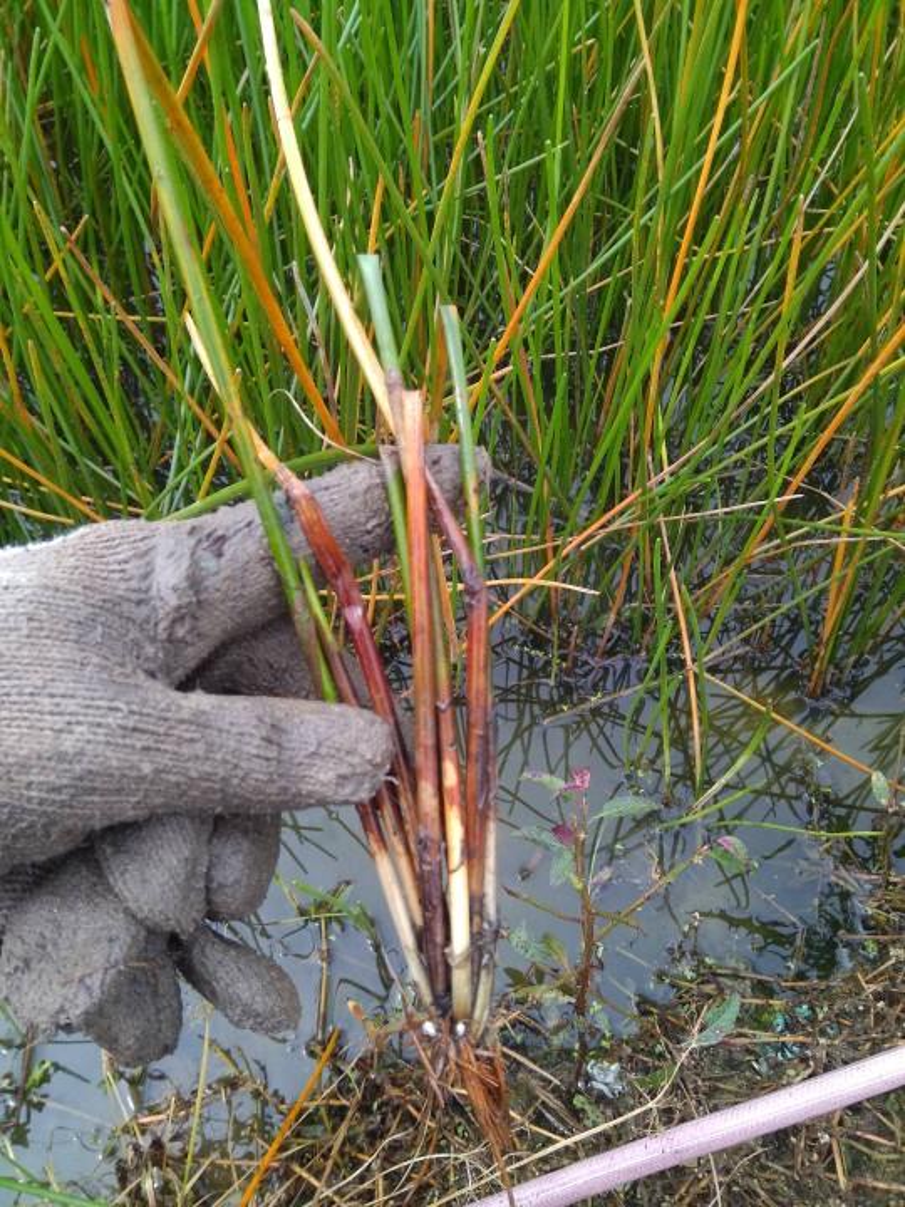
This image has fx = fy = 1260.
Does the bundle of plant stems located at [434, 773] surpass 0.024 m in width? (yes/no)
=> yes
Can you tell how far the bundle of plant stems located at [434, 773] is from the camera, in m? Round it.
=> 0.31 m
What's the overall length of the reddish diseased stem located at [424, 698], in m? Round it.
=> 0.15 m
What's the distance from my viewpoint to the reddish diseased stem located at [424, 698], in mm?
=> 308 mm
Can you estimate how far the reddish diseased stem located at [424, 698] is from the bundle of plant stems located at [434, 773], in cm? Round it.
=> 2 cm
